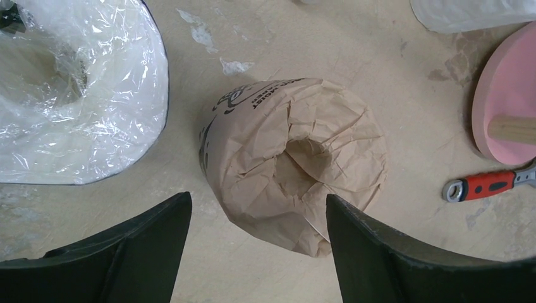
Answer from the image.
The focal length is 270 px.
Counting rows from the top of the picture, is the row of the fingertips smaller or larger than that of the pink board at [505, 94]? The row number is larger for the fingertips.
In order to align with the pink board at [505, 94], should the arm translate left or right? Right, I think.
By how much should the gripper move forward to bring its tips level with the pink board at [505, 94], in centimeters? 19.3 centimeters or so.
